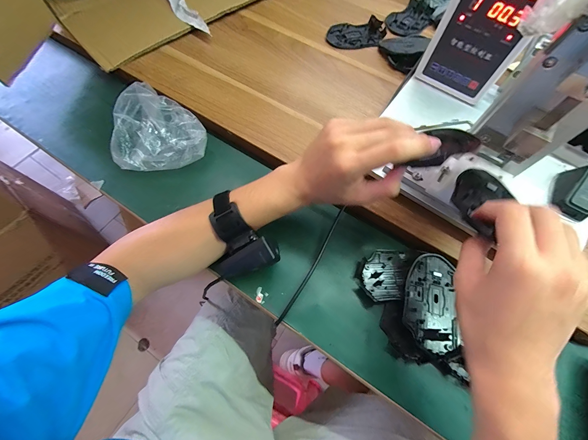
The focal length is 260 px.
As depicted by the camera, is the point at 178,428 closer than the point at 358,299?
No

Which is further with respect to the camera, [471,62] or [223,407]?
[223,407]

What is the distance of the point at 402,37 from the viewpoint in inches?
19.55

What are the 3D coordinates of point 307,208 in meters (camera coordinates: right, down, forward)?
(0.019, -0.016, 0.372)

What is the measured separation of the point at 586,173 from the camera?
1.046ft

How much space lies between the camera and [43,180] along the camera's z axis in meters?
1.218

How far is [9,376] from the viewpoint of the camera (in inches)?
7.49

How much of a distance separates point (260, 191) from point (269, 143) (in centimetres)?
13.0

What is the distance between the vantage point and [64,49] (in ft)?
1.612

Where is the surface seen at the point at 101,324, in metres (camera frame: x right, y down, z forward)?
(-0.187, 0.101, 0.253)

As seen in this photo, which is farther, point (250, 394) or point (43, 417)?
point (250, 394)

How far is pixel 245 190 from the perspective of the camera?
1.001 ft

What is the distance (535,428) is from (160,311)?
110.2 centimetres

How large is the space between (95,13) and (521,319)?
766mm

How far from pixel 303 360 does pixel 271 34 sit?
0.878 m

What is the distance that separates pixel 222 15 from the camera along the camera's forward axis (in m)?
0.498

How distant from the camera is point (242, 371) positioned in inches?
17.73

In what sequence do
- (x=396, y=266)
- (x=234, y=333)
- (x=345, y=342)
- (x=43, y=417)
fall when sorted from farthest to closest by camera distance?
(x=234, y=333)
(x=396, y=266)
(x=345, y=342)
(x=43, y=417)

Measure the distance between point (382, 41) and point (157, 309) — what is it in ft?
3.642

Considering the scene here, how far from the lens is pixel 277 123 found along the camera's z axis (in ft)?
1.347

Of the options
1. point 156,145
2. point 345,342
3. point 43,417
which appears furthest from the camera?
point 156,145

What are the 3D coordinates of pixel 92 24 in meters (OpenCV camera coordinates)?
(-0.377, -0.367, 0.487)

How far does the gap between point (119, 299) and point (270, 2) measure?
23.88 inches
